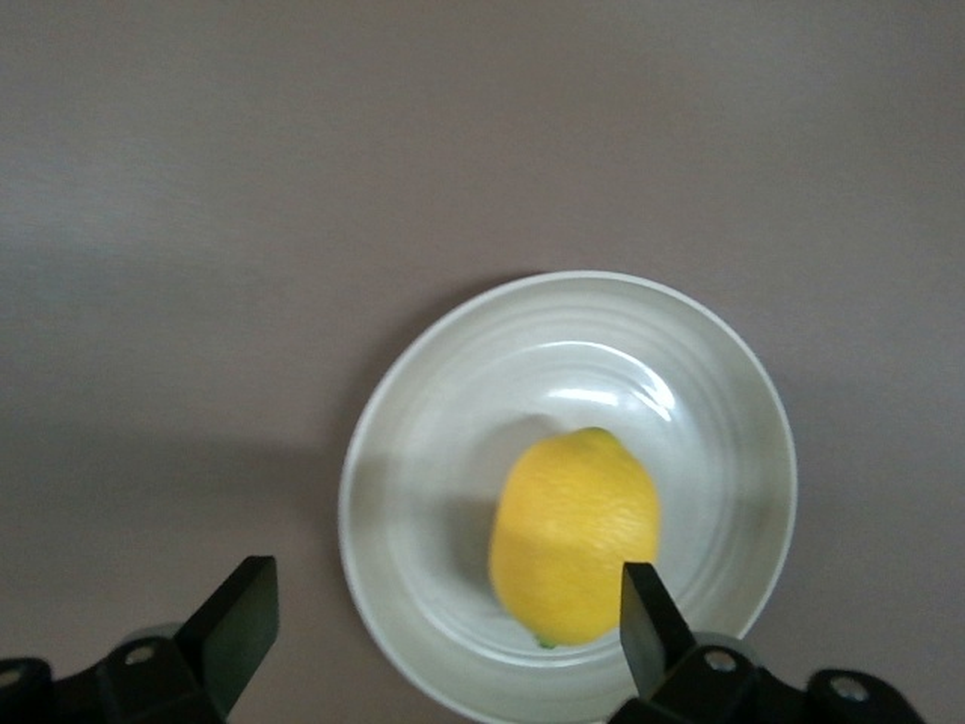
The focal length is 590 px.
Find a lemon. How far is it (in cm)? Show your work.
Location: (578, 513)
Opposite edges: (520, 620), (623, 446)
Span in the image = √((623 − 520)² + (620 − 446)²) = 202 px
Physical span ≈ 7.6 cm
Depth = focal length × physical span / span in the image = 590 × 7.6 / 202 = 22.2 cm
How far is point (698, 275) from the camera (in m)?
0.268
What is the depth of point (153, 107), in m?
0.225
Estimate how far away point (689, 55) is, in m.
0.259
